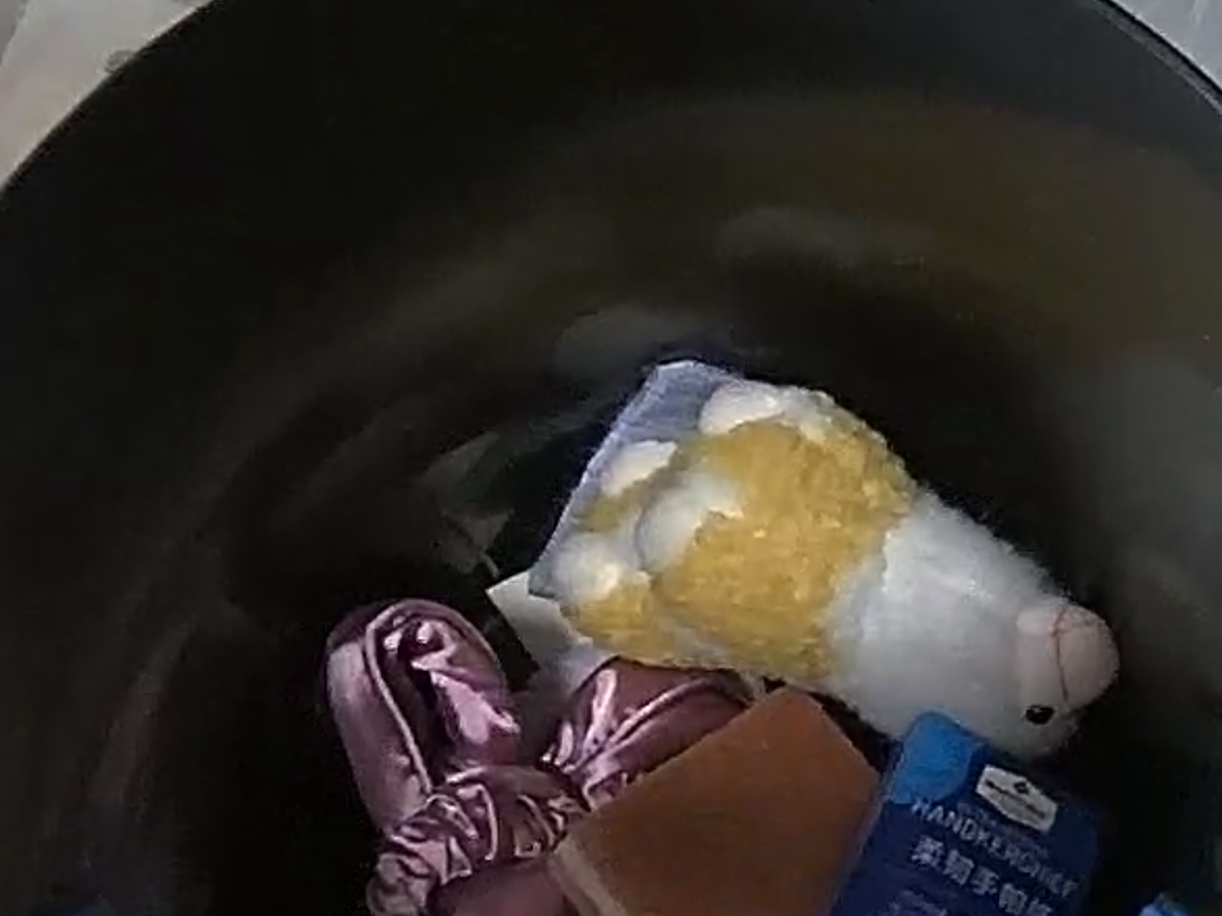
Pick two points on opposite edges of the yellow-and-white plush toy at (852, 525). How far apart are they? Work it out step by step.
True size ~ 5.9 cm
Edge pixels: (805, 686), (879, 436)
Size in the image = sqrt((879 - 805)**2 + (686 - 436)**2) = 261 px
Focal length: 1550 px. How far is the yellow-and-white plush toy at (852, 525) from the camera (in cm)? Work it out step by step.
Depth = focal length * true size / size in the image = 1550 * 5.9 / 261 = 35.0 cm
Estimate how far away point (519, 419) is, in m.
0.391
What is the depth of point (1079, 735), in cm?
36.1
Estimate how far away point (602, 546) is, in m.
0.383
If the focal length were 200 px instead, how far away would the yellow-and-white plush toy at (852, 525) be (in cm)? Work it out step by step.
Depth = focal length * true size / size in the image = 200 * 5.9 / 261 = 4.5 cm
